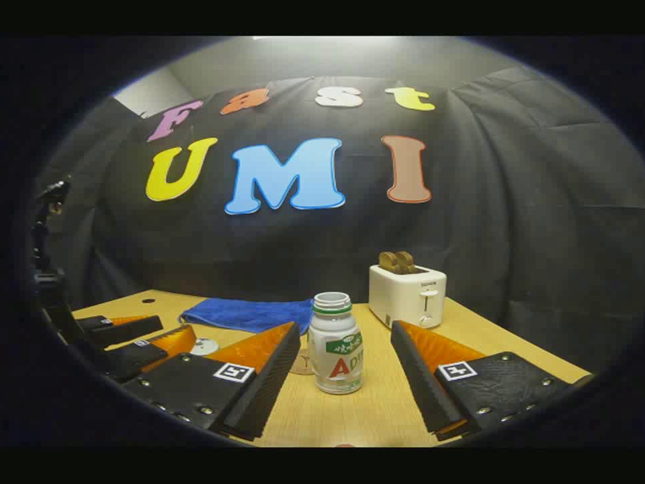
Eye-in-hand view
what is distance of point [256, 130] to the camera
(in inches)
27 in, roughly.

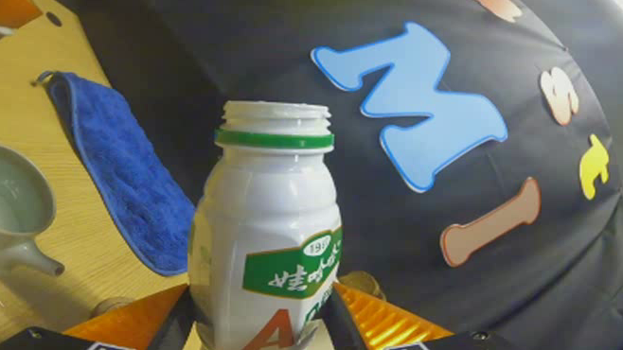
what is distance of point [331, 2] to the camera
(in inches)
24 in, roughly.

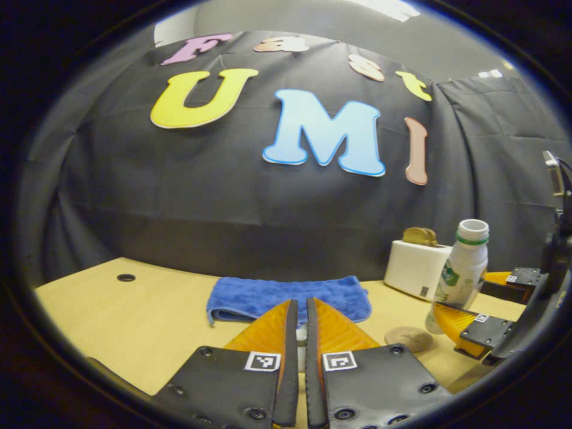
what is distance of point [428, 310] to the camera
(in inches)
12 in, roughly.

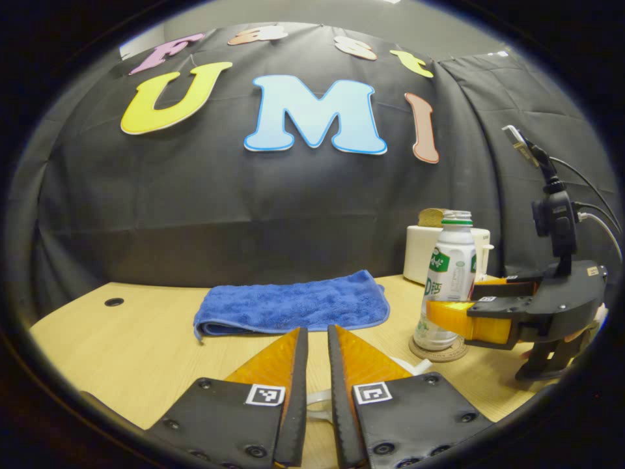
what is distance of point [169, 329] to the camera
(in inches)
10 in, roughly.

